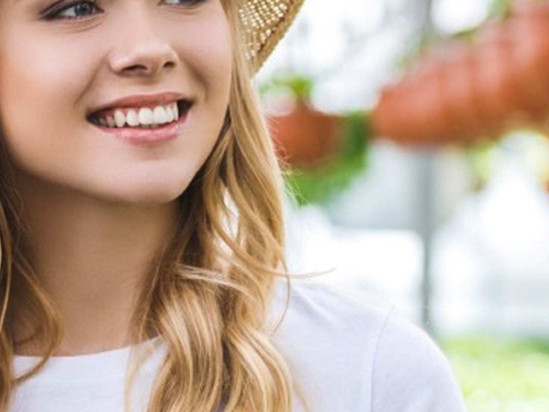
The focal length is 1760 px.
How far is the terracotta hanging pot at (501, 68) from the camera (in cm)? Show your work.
Edge pixels: (484, 25), (511, 126)
Physical size ≈ 28.5 cm
Size in the image = sqrt((511 - 484)^2 + (126 - 25)^2) = 105 px
Distance from the camera = focal length * physical size / size in the image = 1760 * 28.5 / 105 = 477.7 cm
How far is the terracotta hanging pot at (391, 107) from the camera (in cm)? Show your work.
Edge pixels: (399, 80), (402, 143)
Physical size ≈ 25.3 cm
Size in the image = sqrt((402 - 399)^2 + (143 - 80)^2) = 63 px
Distance from the camera = focal length * physical size / size in the image = 1760 * 25.3 / 63 = 706.8 cm
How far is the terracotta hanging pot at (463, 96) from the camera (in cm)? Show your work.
Edge pixels: (451, 42), (472, 141)
Physical size ≈ 32.0 cm
Size in the image = sqrt((472 - 451)^2 + (141 - 42)^2) = 101 px
Distance from the camera = focal length * physical size / size in the image = 1760 * 32.0 / 101 = 557.6 cm
